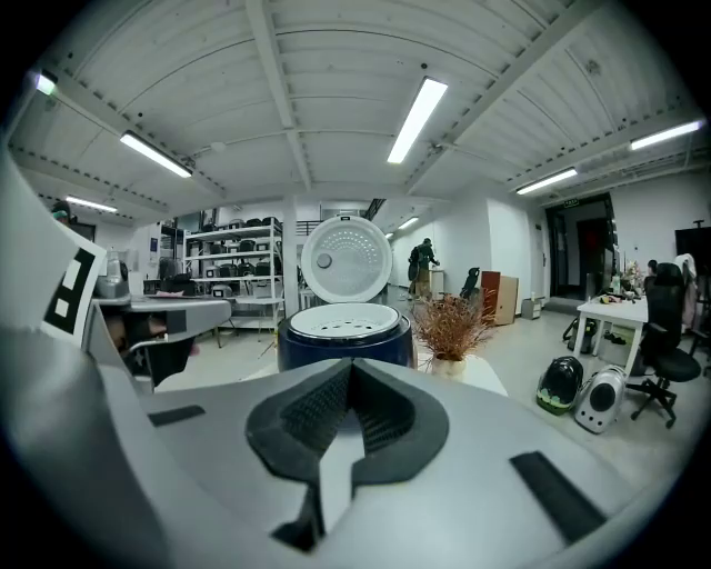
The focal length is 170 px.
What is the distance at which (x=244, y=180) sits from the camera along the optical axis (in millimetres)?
2597

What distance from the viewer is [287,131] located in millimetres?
1475

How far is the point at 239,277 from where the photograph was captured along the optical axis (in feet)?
8.422

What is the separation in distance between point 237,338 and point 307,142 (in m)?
3.191

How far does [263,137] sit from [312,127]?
69.0 cm

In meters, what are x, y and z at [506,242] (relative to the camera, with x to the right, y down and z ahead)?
(2.925, -0.676, 2.545)

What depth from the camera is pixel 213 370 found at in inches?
55.30

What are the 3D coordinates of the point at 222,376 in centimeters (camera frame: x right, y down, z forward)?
(-138.9, 103.8, 134.0)

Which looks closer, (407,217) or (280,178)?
(280,178)

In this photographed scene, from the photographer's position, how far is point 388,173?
2812 mm

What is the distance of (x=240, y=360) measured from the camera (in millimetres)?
1708

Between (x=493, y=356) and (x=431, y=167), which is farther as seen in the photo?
(x=431, y=167)

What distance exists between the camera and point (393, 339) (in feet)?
0.807

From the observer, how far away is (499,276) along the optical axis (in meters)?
2.362

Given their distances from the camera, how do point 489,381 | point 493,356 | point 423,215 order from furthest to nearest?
point 423,215
point 493,356
point 489,381

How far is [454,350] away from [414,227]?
5235 mm

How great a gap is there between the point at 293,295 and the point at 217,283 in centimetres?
158.1

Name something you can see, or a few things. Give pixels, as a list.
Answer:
- cooker (344, 332)
